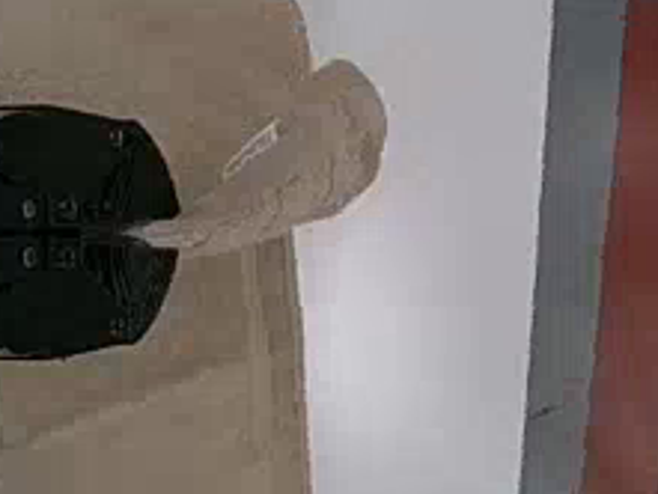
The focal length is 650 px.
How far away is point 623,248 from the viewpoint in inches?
97.88

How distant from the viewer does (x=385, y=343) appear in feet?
1.57

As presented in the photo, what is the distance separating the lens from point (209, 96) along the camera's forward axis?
0.35 m

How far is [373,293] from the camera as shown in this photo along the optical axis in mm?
460

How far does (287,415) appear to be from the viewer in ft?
1.41

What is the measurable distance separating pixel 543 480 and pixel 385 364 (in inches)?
94.31

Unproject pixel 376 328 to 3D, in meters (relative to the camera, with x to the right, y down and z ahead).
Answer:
(0.036, 0.059, 0.469)

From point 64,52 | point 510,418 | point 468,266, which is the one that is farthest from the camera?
point 510,418

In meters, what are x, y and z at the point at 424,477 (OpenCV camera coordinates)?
(0.082, 0.196, 0.545)

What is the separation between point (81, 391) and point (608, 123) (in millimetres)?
2206

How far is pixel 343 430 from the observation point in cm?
47.4

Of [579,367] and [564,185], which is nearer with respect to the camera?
[564,185]

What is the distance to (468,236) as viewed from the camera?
502mm

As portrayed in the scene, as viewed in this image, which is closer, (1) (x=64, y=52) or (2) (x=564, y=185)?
(1) (x=64, y=52)

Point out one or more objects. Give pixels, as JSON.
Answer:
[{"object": "towel", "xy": [287, 171]}]

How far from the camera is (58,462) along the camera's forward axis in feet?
1.14

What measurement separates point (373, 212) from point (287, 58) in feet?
0.41

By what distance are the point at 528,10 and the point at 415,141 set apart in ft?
0.48
